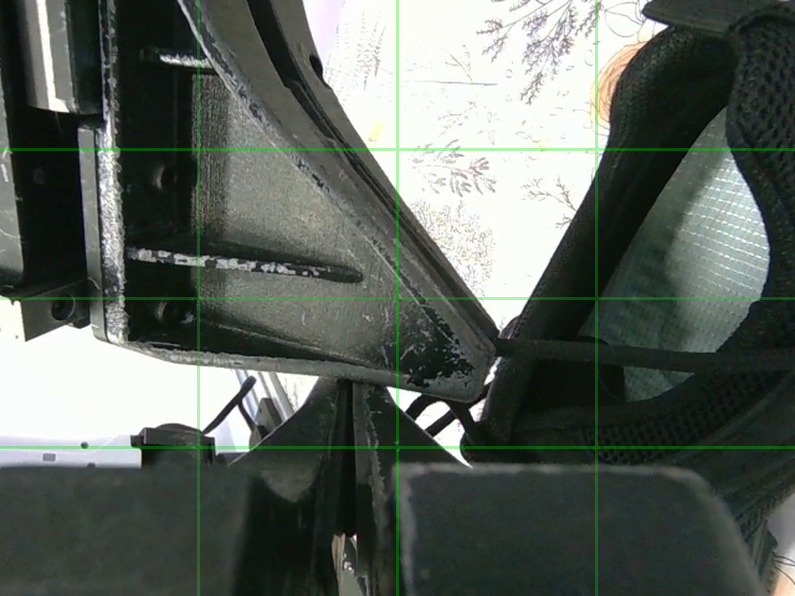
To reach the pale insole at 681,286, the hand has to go right.
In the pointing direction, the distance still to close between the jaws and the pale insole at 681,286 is 2.0 centimeters.
